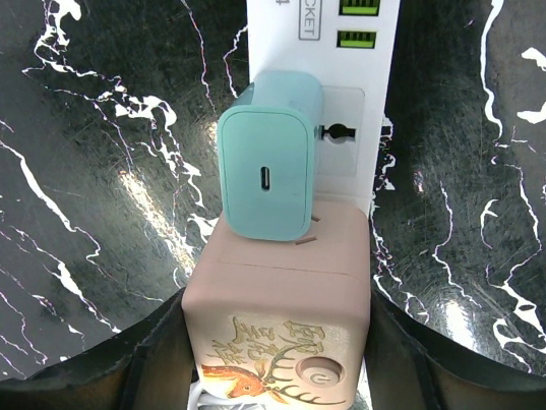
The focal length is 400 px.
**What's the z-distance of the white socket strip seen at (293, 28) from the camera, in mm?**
~129 millimetres

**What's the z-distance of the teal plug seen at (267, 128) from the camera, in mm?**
~108 millimetres

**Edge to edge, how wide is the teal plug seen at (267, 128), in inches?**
~1.1 inches

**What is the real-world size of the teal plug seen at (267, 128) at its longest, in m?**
~0.056 metres

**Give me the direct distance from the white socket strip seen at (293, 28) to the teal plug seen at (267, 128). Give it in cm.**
~4.5 centimetres

